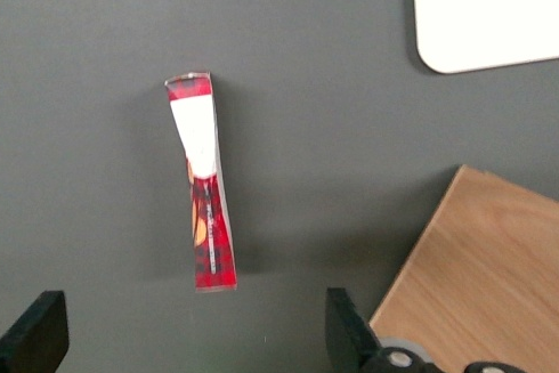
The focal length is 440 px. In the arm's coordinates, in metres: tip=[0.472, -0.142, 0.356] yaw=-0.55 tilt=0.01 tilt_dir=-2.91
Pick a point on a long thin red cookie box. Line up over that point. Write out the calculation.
Long thin red cookie box: at (203, 191)
Spot straight below the gripper: (213, 162)
Gap right in the image ≈ -0.009 m
Gap up in the image ≈ -0.027 m
Image right, in the arm's axes = (cos(yaw), sin(yaw)) = (cos(-0.55), sin(-0.55)) = (0.853, -0.523)
Image up, in the arm's axes = (-sin(yaw), cos(yaw)) = (0.523, 0.853)
Move = gap right · image right + gap up · image up = -0.009 · (0.853, -0.523) + (-0.027) · (0.523, 0.853) = (-0.022, -0.018) m
Target = tip + move = (0.472, -0.142) + (-0.022, -0.018) = (0.450, -0.160) m
Distance to move = √((-0.022)² + (-0.018)²) = 0.028 m
Lined up to begin with (within 0.02 m)? 0.028 ≥ 0.02, so no
